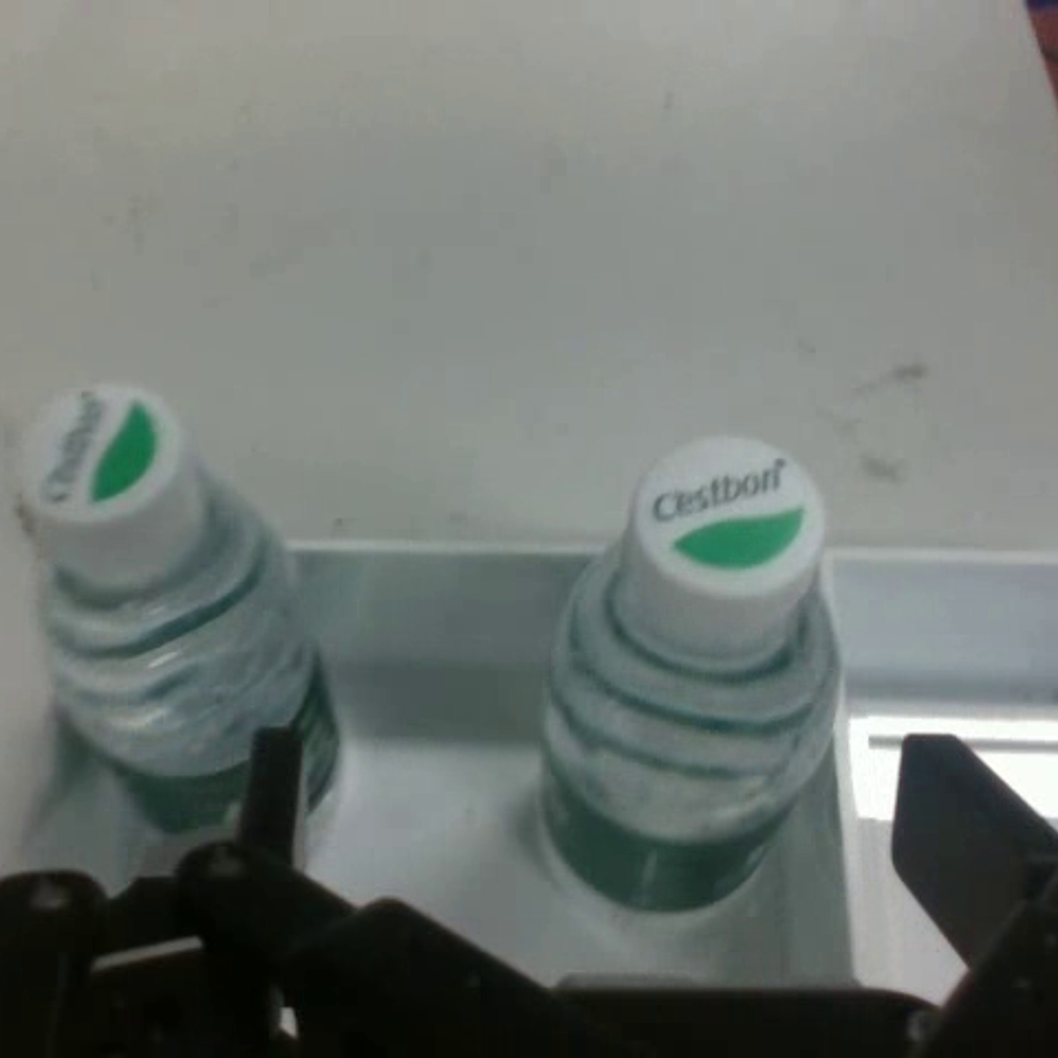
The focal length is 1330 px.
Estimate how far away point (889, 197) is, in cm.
48.9
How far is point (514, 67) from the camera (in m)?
0.54
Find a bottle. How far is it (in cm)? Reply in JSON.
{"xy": [695, 671], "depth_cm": 24.8}
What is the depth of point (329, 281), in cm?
49.7
